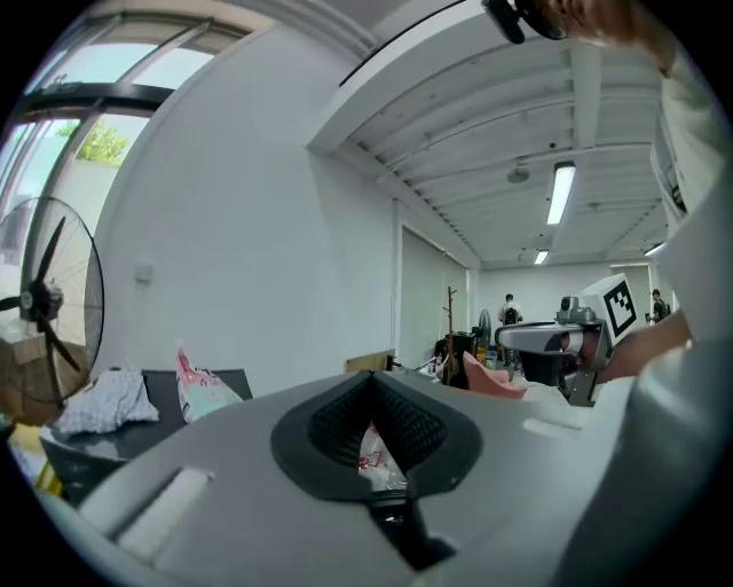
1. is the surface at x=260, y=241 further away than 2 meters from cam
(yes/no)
no
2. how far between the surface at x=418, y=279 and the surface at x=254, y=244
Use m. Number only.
2.08
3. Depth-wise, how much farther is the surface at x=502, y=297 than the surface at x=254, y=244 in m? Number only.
3.27
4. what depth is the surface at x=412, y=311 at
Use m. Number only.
2.32
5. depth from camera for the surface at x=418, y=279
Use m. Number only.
2.44
